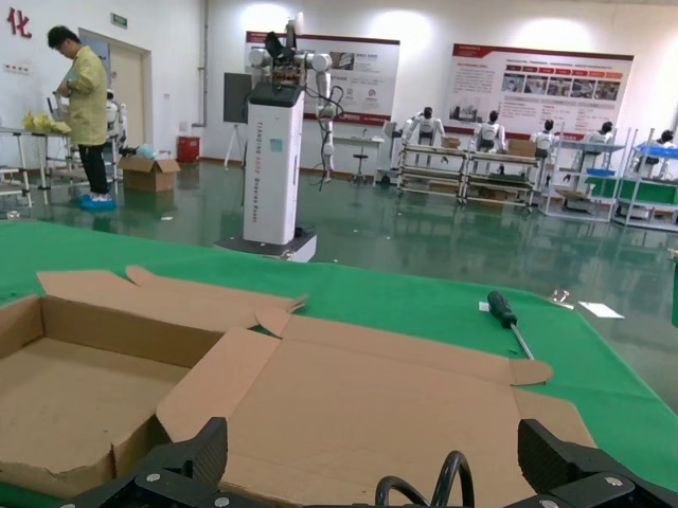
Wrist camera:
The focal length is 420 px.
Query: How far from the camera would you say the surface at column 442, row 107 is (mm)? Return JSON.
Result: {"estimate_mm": 6184}
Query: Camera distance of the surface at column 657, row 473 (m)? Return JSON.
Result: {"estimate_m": 0.382}
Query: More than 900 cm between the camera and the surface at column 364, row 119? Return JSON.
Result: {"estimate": false}
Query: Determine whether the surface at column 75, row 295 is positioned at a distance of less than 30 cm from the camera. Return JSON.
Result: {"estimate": false}
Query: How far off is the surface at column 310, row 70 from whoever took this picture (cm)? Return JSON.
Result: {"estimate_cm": 259.7}
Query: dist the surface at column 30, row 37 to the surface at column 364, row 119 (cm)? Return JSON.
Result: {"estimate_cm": 420.5}
